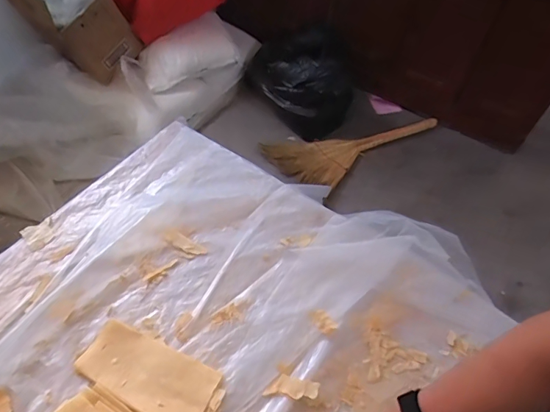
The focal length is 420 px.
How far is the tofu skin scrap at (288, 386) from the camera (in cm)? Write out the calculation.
Edges: (266, 388), (318, 394)
Physical size: about 9.6 cm
Size in the image = sqrt((318 - 266)^2 + (394 - 388)^2) = 52 px
Depth = focal length * physical size / size in the image = 420 * 9.6 / 52 = 77.5 cm
